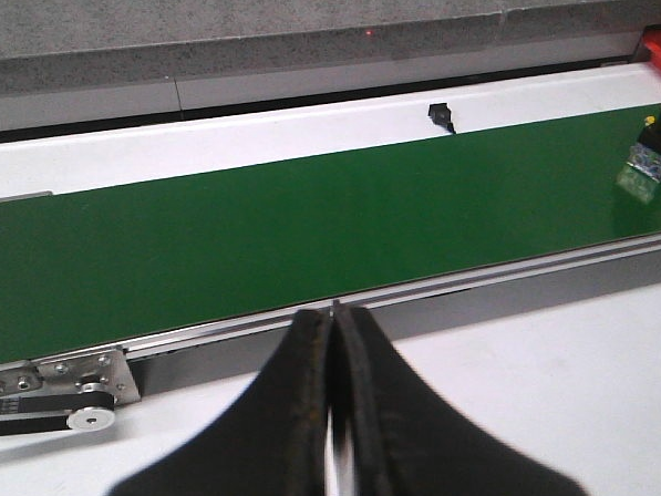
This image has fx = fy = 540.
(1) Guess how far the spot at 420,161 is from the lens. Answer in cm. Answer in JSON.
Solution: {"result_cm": 46.2}
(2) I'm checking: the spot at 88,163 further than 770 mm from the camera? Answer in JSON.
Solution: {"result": false}
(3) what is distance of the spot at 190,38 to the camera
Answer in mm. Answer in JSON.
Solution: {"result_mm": 542}
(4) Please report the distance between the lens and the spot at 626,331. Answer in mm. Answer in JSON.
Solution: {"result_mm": 435}
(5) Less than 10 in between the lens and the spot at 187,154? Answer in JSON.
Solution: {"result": false}
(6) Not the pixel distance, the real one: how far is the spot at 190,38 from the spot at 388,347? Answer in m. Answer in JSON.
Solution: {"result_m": 0.523}
